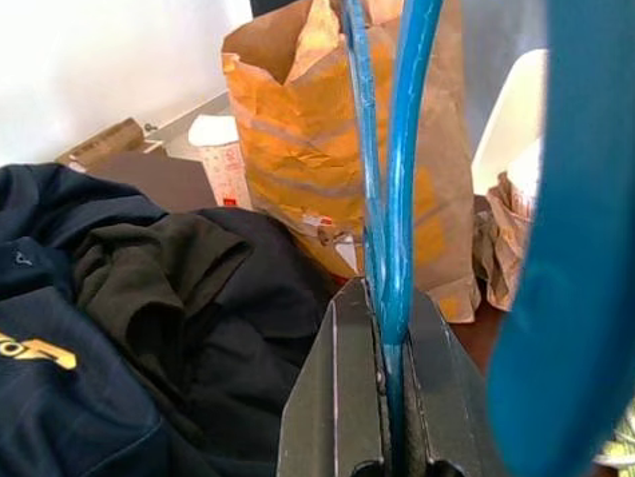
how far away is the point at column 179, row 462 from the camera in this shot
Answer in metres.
The point at column 179, row 462 lies at roughly 0.253 m from the camera.
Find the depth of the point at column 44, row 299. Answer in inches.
The z-distance from the camera to the point at column 44, row 299 is 12.0 in.
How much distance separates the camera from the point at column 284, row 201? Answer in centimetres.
The estimated depth of the point at column 284, row 201 from the camera is 40.1 cm.
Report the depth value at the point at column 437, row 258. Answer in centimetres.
From the viewpoint of this photo, the point at column 437, row 258 is 40.2 cm away.
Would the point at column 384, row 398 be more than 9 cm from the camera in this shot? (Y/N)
N.
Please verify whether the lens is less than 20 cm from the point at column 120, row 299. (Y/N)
N.
